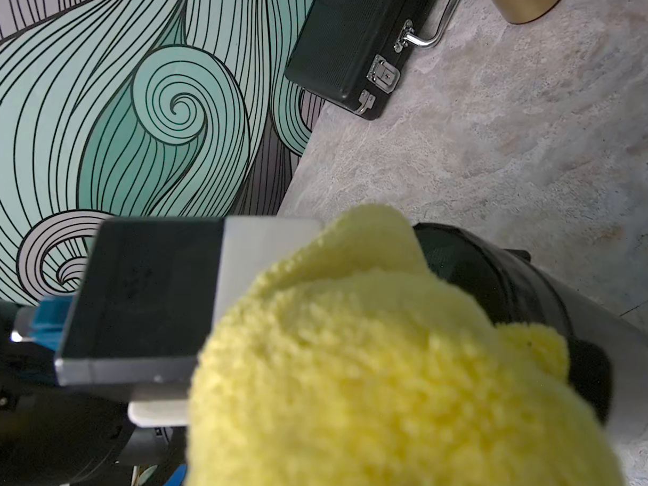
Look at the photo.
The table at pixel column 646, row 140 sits 0.250m from the camera.
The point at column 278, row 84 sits 0.602m from the camera.
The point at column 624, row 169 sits 0.256m from the camera.
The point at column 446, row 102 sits 0.394m from the camera.
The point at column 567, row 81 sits 0.300m from the camera.
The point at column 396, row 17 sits 0.417m from the camera.
